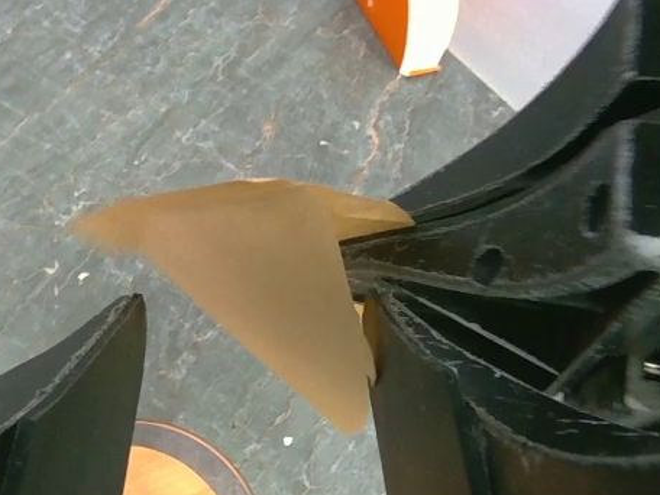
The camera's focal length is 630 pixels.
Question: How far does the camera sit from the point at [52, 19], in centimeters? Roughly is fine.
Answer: 57 cm

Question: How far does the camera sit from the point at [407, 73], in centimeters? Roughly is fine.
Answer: 70 cm

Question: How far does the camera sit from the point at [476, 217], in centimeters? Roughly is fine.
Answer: 13 cm

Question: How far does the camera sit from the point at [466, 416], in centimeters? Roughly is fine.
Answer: 8 cm

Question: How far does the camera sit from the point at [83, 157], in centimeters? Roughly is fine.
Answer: 52 cm

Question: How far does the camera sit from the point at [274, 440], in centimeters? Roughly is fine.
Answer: 47 cm

